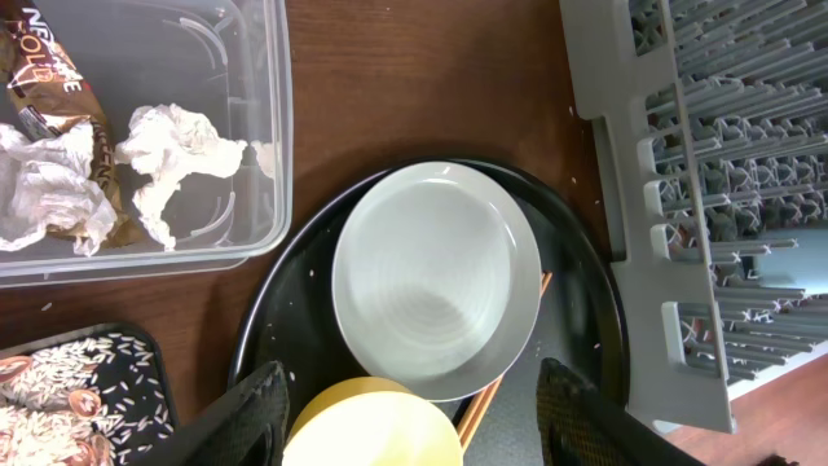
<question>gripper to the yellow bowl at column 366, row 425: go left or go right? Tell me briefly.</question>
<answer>Left!</answer>
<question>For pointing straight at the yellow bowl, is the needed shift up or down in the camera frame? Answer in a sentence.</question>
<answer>Camera frame says down.</answer>
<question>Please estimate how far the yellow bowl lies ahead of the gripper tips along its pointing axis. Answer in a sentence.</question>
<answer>That'd be 11.7 cm.</answer>
